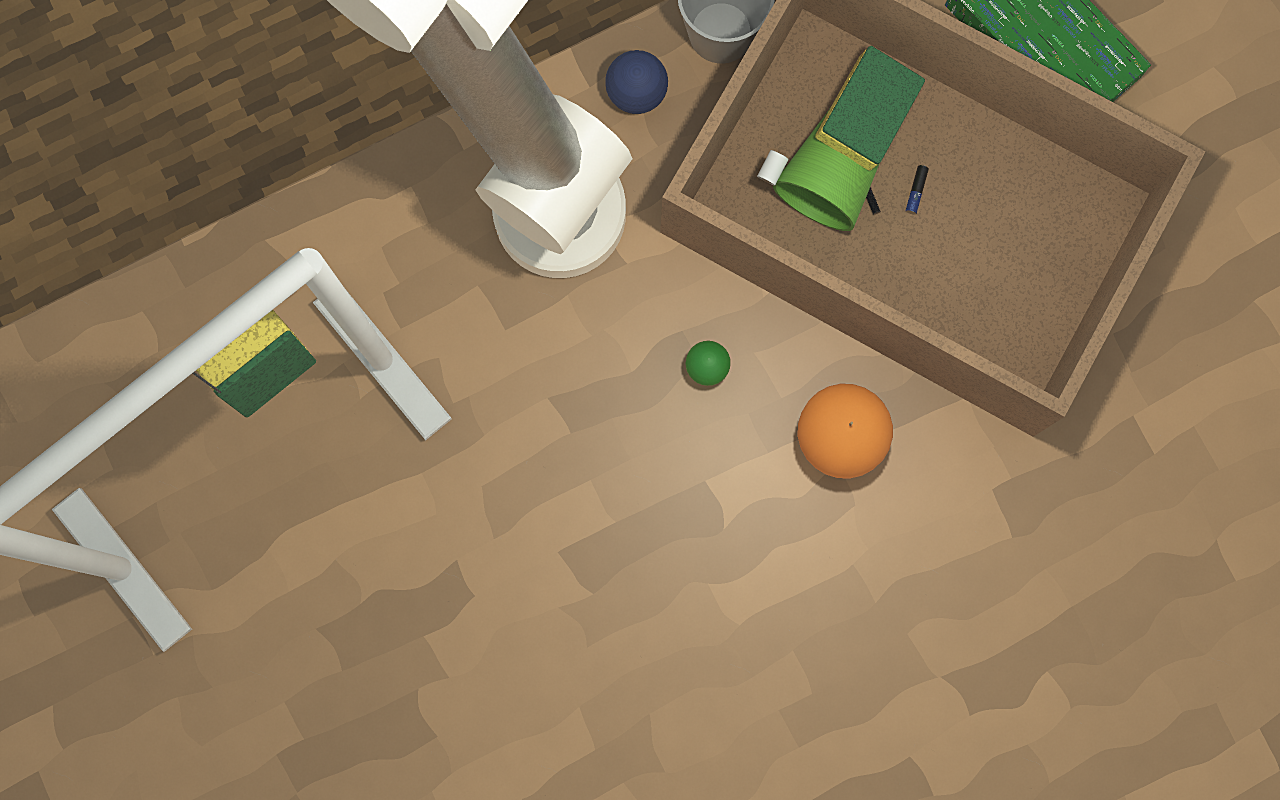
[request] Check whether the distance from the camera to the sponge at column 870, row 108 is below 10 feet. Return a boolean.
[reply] true
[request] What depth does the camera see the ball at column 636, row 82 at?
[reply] 5.3 feet
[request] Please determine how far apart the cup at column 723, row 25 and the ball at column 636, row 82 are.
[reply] 0.4 feet
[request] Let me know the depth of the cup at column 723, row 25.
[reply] 5.5 feet
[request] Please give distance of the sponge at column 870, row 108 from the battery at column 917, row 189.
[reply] 0.4 feet
